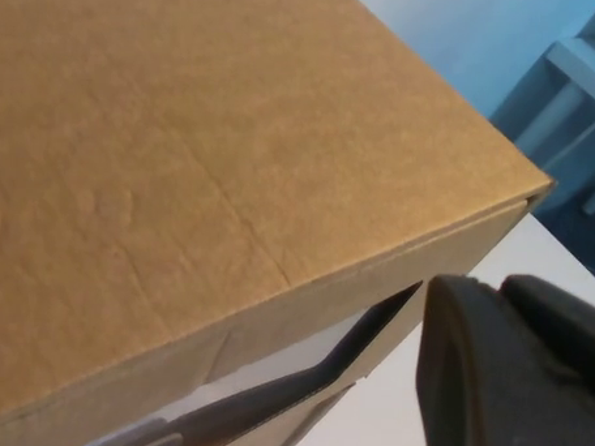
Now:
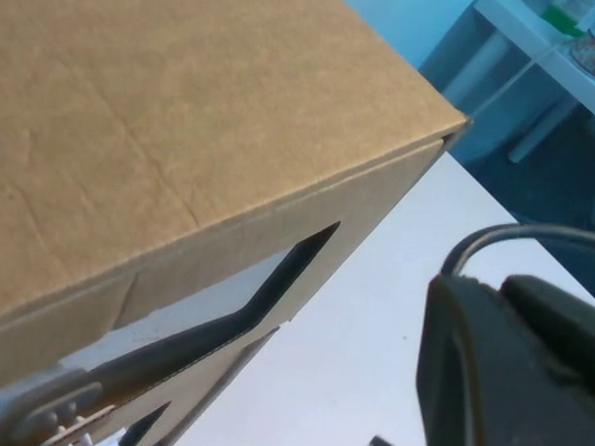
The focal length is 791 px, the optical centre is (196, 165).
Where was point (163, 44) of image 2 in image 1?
[252, 108]
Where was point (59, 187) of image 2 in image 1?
[159, 246]
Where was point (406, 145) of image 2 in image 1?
[491, 207]
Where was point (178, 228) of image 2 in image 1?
[270, 288]
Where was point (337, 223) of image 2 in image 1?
[419, 282]
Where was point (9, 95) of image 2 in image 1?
[113, 158]
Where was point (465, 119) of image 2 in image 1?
[549, 180]
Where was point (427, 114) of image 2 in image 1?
[511, 175]
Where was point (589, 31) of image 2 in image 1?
out of view
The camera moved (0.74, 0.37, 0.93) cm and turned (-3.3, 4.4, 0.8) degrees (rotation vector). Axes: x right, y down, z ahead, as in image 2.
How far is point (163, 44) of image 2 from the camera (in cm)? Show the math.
In image 1: (252, 108)
Lens distortion: small
Without the rotation = (252, 108) rotated by (3.3, -4.4, -0.8) degrees = (190, 62)
Shift in x = 190 − 163 = 27 px
Pixels from centre = 190 − 196 = -6 px
Depth = (focal length × move right − pixels from centre × move ahead) ÷ shift = (791 × 0.74 − (-6) × 0.93) ÷ 27 = (585.34 − (-5.58)) ÷ 27 = 590.92 ÷ 27 = 21.9 cm
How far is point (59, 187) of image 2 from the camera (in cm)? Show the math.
In image 1: (159, 246)
Lens distortion: small
Without the rotation = (159, 246) rotated by (3.3, -4.4, -0.8) degrees = (99, 201)
Shift in x = 99 − 59 = 40 px
Pixels from centre = 99 − 196 = -97 px
Depth = (focal length × move right − pixels from centre × move ahead) ÷ shift = (791 × 0.74 − (-97) × 0.93) ÷ 40 = (585.34 − (-90.21)) ÷ 40 = 675.55 ÷ 40 = 16.9 cm
